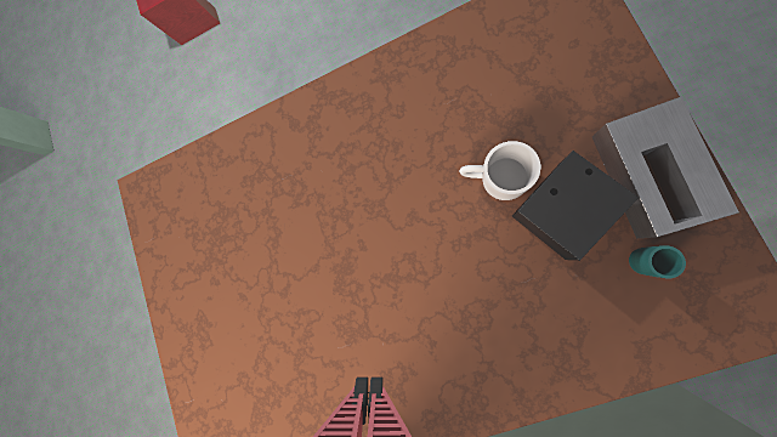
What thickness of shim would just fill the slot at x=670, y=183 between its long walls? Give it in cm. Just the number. 3.2
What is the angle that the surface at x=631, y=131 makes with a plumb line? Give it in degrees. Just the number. 90
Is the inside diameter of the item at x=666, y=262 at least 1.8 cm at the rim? Yep.
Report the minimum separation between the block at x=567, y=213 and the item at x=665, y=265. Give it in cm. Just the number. 5.5
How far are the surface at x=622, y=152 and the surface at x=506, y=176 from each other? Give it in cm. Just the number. 14.6
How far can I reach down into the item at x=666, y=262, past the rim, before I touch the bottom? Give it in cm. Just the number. 5.3
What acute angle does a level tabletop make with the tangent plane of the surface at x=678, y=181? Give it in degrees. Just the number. 89
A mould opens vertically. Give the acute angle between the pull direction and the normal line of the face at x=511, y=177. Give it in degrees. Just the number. 0
